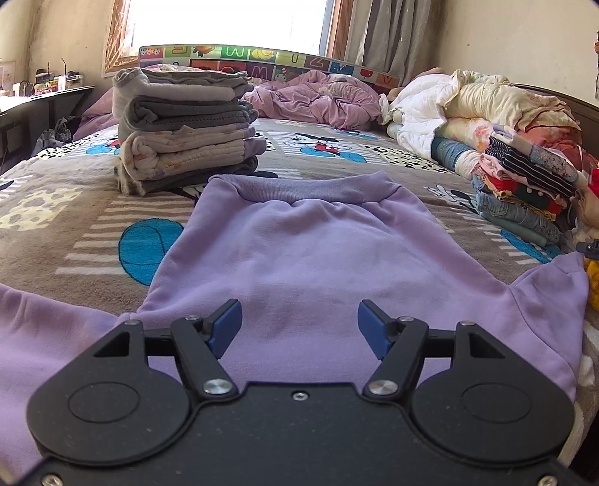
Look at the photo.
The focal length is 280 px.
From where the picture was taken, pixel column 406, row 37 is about 143.2 cm away.
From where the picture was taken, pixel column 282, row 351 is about 16.9 cm away.
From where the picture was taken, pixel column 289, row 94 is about 135.0 cm away.
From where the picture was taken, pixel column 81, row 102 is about 120.3 cm away.
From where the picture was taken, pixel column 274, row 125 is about 107.6 cm away.
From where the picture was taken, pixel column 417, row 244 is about 32.7 cm away.
